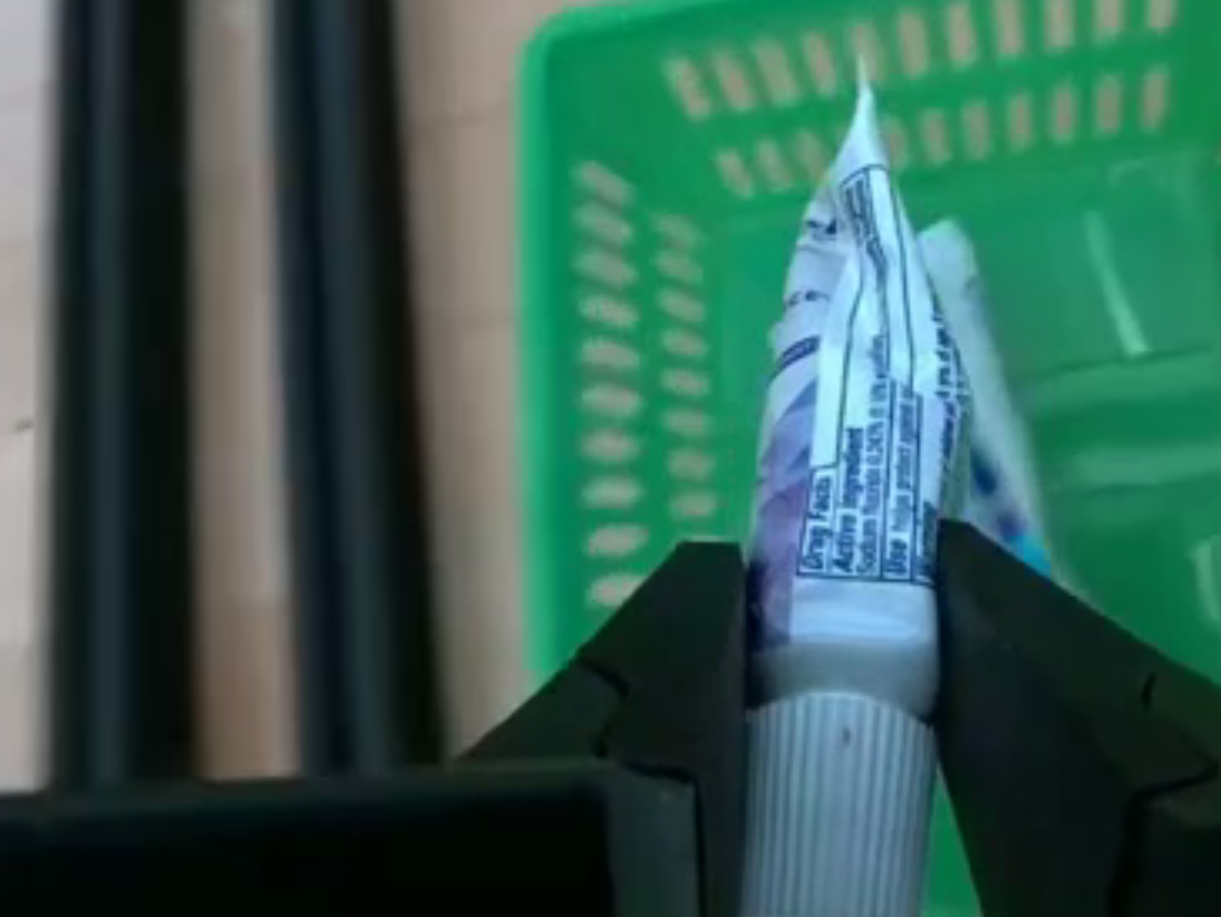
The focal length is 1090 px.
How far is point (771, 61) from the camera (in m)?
0.169
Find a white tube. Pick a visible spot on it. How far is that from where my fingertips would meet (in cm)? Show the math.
Where the fingertips would meet: pixel (838, 564), depth ≈ 11.0 cm
White tube: pixel (868, 393), depth ≈ 10.4 cm
Ahead = object depth − fingertip depth = 10.4 − 11.0 = -0.6 cm
Right of the fingertips ≈ 0.2 cm
Down from the fingertips ≈ -1.7 cm
Total distance = √(ahead² + right² + down²) = √((-0.6)² + 0.2² + (-1.7)²) = 1.8 cm
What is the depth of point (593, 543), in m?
0.160
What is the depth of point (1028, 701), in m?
0.075
